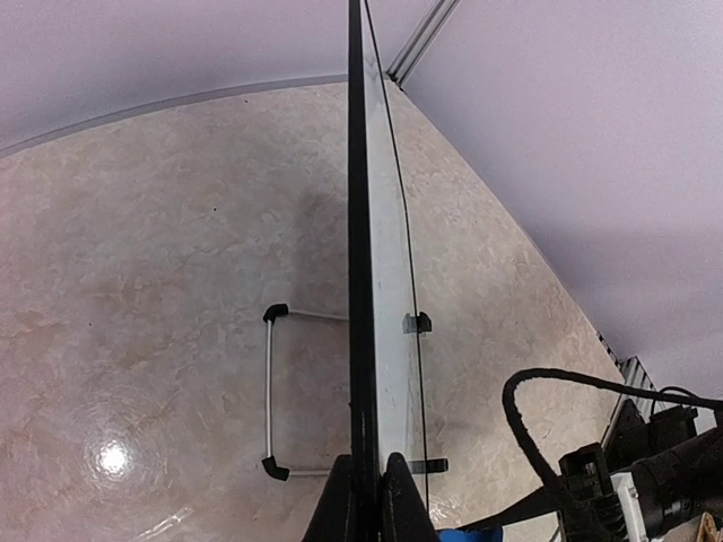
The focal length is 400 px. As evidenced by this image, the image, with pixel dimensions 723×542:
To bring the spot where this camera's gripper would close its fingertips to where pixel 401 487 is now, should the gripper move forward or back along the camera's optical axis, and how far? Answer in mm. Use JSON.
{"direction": "back", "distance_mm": 19}

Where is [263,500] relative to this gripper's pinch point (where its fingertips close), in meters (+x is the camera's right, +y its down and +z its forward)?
(-0.080, 0.133, 0.183)

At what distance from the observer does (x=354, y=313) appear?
0.092 metres

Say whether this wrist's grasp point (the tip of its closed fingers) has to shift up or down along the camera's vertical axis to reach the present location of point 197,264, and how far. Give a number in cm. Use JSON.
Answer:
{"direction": "up", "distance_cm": 5.7}

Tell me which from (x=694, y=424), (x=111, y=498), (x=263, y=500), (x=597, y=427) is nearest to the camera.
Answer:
(x=111, y=498)

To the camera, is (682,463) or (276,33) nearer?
(682,463)

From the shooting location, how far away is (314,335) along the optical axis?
0.374m

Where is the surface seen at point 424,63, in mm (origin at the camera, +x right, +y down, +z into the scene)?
(122, -411, 710)

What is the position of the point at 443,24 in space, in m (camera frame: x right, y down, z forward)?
(0.152, -0.464, 0.640)

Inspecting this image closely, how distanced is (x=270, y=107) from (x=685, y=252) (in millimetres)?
676

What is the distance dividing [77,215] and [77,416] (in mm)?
190

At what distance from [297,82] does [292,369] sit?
0.447 meters

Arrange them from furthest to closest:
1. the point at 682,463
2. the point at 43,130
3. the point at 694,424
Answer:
the point at 694,424
the point at 43,130
the point at 682,463

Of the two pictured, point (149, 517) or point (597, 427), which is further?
point (597, 427)

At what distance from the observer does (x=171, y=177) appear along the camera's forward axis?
15.15 inches

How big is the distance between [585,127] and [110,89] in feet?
2.247

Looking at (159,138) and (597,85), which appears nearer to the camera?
(159,138)

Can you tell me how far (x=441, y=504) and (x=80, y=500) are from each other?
0.319m

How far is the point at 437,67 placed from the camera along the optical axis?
69.3cm

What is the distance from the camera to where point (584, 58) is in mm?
501

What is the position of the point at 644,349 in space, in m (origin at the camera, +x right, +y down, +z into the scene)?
(0.526, 0.145, 0.608)

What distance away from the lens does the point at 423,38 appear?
0.667 metres

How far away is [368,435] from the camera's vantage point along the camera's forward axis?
3.13 inches

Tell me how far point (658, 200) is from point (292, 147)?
1.833ft

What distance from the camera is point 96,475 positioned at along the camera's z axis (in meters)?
0.227

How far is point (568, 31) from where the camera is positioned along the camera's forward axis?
0.498 m

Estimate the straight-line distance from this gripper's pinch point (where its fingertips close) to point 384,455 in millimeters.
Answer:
13
